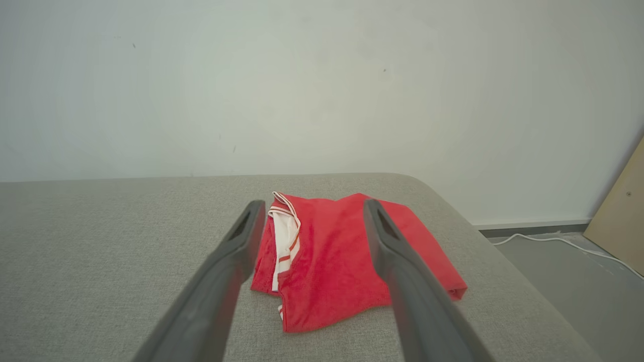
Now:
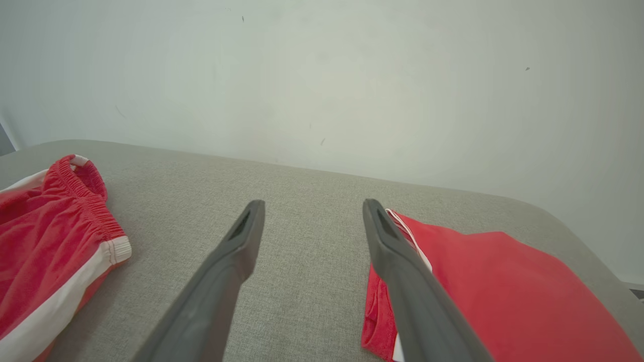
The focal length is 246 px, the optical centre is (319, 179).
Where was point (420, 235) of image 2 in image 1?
[300, 207]
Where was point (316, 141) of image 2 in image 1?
[227, 151]
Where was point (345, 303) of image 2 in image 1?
hidden
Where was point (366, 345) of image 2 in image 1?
[253, 287]
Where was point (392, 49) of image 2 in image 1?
[277, 64]
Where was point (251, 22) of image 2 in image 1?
[142, 49]
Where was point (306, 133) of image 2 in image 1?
[216, 145]
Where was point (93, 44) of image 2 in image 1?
out of view
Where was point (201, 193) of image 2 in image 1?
[108, 210]
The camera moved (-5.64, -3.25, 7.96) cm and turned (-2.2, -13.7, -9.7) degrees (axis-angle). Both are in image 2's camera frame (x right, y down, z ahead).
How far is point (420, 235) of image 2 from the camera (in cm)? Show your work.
Same point in image 1: (300, 207)
Lens distortion: small
With the camera's turn undone = (300, 207) rotated by (2.2, 13.7, 9.7) degrees = (355, 199)
Disparity in x = 355 - 420 = -65 px
Pixels from centre = 355 - 319 = 36 px
Depth = (focal length × move right - pixels from centre × move ahead) / disparity = (246 × (-5.64) - 36 × 7.96) / (-65) = (-1387.44 - 286.56) / (-65) = -1674 / (-65) = 25.8 cm
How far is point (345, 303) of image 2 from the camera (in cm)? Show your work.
Same point in image 1: hidden, so can't triangulate
Depth ≈ 21.1 cm
